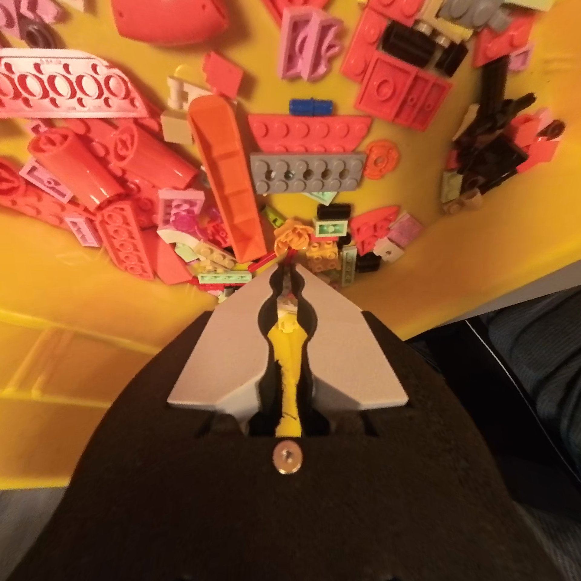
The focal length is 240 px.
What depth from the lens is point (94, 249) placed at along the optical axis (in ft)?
0.407

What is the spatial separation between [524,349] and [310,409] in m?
0.315

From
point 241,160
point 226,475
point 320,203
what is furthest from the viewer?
point 320,203

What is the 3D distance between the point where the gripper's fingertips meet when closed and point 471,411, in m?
0.475

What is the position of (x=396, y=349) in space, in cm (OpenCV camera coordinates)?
(3.5, 1.9, 8.0)

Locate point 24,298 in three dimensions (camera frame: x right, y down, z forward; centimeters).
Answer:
(-10.6, 0.3, 9.7)

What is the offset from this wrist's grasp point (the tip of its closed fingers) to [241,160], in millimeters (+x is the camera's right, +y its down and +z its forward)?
(-19, -36, -56)

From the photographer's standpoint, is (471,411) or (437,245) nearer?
(437,245)

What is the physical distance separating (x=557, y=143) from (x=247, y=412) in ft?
0.528

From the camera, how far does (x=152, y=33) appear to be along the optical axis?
6.6cm

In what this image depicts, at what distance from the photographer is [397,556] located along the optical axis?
0.126 ft

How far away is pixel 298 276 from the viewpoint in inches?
4.81

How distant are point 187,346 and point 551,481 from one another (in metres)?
0.466

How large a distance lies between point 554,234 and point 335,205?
3.62 inches

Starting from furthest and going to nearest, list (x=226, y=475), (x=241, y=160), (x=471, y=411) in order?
(x=471, y=411) → (x=241, y=160) → (x=226, y=475)

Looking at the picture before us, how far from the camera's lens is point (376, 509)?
0.043 meters

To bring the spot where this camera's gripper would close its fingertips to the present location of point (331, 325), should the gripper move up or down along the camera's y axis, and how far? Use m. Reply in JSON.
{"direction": "down", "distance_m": 0.028}

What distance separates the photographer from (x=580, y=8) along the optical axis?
0.073m

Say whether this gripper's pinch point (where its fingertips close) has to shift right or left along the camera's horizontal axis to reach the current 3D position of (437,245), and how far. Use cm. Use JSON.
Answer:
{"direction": "right", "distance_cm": 8.2}

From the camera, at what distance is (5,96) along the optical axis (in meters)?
0.075

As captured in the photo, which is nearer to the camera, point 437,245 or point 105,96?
point 105,96

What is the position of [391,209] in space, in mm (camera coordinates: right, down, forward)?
(52, -42, 126)

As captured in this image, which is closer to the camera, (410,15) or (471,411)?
(410,15)

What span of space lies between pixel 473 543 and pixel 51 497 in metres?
2.654

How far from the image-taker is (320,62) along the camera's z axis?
8.2 cm

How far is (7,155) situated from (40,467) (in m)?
0.114

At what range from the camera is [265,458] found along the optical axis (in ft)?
0.163
